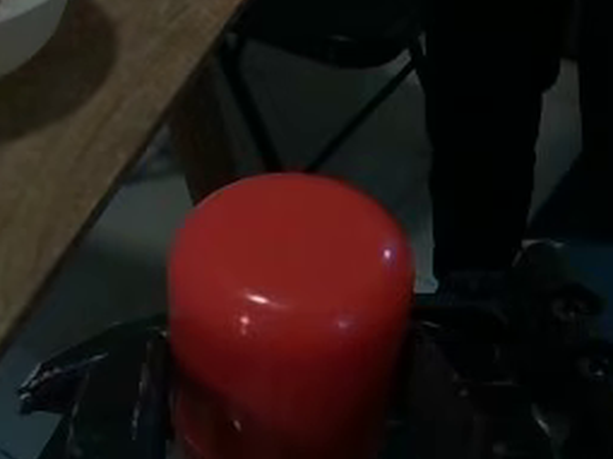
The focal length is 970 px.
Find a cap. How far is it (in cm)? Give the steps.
Pixel: (289, 313)
Endpoints: (171, 342), (402, 342)
Size in the image = 402 - 171 = 231 px
Real size ≈ 2.5 cm
Depth = focal length · real size / size in the image = 970 · 2.5 / 231 = 10.5 cm
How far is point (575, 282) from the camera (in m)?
0.133
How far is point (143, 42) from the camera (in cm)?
46.8
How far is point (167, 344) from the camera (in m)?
0.104
